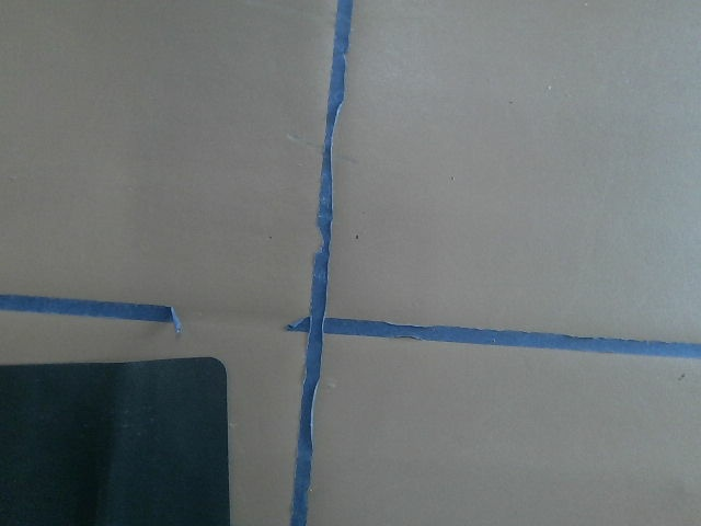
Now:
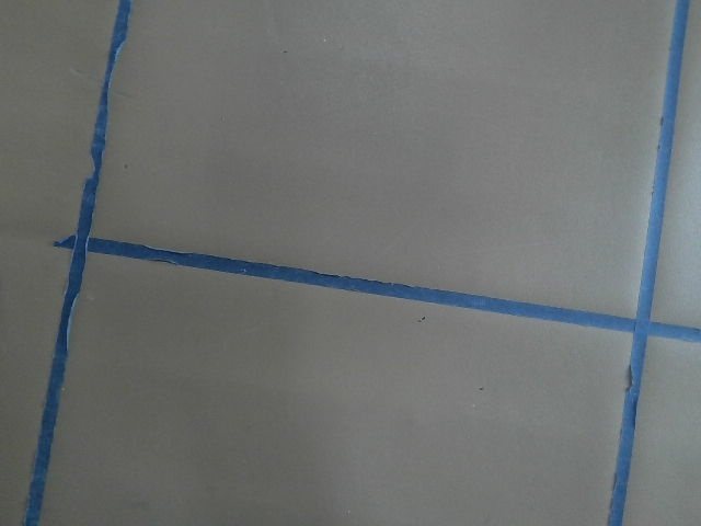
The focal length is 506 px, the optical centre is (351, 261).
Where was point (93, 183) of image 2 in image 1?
[323, 258]
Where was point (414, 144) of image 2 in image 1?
[654, 190]
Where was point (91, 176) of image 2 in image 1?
[320, 251]
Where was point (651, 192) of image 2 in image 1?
out of view
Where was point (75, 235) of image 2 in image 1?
[309, 316]
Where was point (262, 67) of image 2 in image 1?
[489, 120]
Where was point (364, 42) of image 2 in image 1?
[591, 86]
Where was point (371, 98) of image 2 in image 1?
[605, 144]
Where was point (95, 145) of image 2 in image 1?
[322, 216]
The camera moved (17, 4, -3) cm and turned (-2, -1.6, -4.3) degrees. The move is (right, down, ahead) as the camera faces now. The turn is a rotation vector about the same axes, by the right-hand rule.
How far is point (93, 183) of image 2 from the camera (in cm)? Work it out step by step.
Match in image 1: (323, 258)
Lens distortion: small
Without the rotation = (323, 258) rotated by (2, 1.6, 4.3) degrees = (338, 239)
Disparity in x = 338 - 93 = 245 px
Pixels from centre = 338 - 351 = -13 px
Depth = (focal length * move right - pixels from centre * move ahead) / disparity = (506 * 17 - (-13) * (-3)) / 245 = (8602 - 39) / 245 = 8563 / 245 = 35.0 cm
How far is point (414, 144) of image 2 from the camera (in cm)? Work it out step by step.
Match in image 1: (654, 190)
Lens distortion: small
Without the rotation = (654, 190) rotated by (2, 1.6, 4.3) degrees = (680, 195)
Disparity in x = 680 - 414 = 266 px
Pixels from centre = 680 - 351 = 329 px
Depth = (focal length * move right - pixels from centre * move ahead) / disparity = (506 * 17 - 329 * (-3)) / 266 = (8602 - (-987)) / 266 = 9589 / 266 = 36.0 cm
